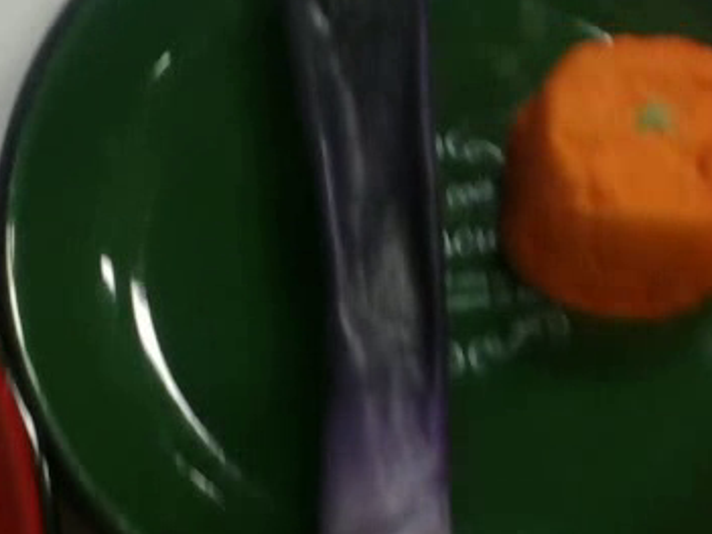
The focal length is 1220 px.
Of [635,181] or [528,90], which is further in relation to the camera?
[528,90]

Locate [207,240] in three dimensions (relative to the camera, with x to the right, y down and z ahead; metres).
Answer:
(-0.039, -0.007, 0.325)

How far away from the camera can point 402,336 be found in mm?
286

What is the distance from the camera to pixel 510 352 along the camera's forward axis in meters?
0.315

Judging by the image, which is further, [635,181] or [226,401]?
[226,401]

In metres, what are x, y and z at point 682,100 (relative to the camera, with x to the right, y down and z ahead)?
(0.071, -0.036, 0.281)

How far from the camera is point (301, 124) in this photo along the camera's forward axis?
0.307 metres

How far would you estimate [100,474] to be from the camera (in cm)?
28.4

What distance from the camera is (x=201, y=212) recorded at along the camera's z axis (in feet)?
1.072

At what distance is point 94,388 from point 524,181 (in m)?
0.115

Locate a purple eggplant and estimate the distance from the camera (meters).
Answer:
(376,311), 0.287 meters

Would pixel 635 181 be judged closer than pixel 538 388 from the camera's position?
Yes

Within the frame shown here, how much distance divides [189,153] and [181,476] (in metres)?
0.088

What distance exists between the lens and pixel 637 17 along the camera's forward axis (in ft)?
1.105

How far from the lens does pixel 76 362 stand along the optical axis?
0.979 feet

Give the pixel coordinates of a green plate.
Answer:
(159, 374)

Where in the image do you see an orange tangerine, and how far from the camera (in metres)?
[642, 171], 0.276 metres

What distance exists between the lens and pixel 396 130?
30.0cm

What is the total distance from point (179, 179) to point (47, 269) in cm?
4.6

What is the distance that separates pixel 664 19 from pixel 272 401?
143mm
